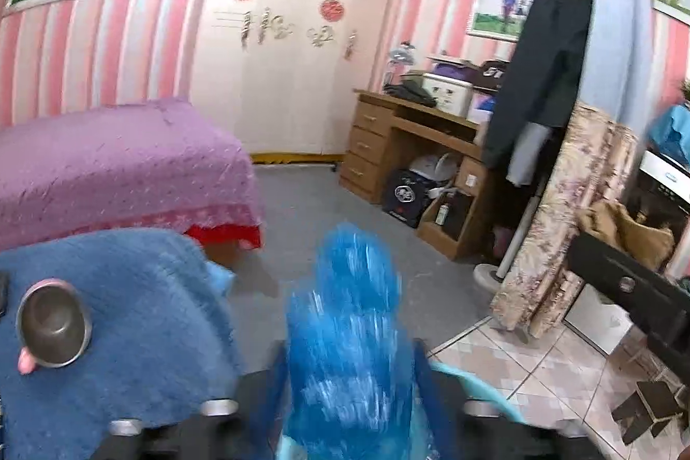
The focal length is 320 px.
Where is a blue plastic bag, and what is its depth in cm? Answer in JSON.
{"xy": [350, 352], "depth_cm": 10.7}
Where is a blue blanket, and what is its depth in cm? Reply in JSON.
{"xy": [160, 355], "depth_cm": 25.4}
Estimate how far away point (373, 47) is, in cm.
233.6
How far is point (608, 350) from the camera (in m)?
1.219
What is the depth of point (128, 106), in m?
1.647
